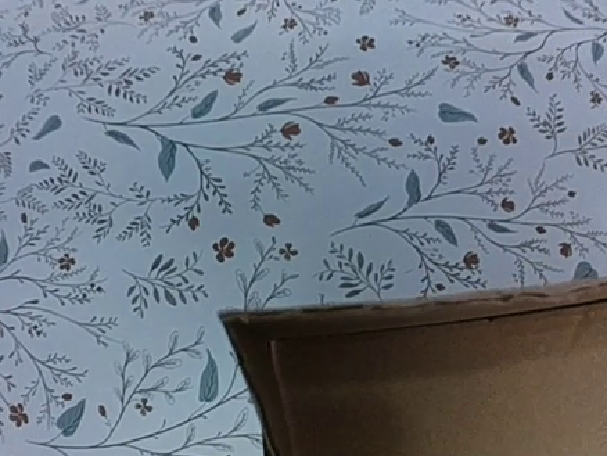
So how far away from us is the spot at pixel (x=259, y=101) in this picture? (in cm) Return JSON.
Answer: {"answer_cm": 36.9}
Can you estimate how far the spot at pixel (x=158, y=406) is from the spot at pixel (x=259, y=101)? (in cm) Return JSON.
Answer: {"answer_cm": 24.3}
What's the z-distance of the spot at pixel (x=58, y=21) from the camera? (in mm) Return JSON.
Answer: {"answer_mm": 426}
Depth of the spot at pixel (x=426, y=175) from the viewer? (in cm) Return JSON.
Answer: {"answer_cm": 34.0}
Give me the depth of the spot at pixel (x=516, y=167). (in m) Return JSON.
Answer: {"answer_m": 0.338}
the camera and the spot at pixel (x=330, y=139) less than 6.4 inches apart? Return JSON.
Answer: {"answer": false}
